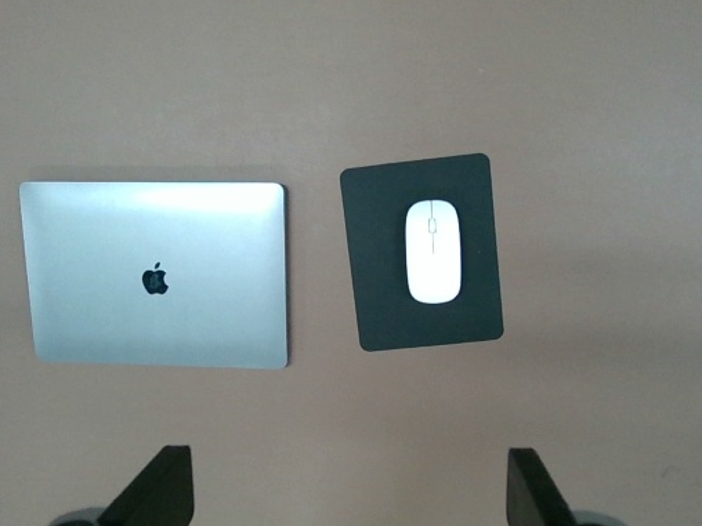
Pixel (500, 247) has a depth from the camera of 58.7 centimetres.
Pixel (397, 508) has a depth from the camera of 64.0 centimetres.
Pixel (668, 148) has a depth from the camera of 55.5 centimetres.
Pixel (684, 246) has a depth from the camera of 56.5 centimetres.
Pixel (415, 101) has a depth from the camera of 57.7 centimetres.
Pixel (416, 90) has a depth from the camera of 57.6 centimetres.
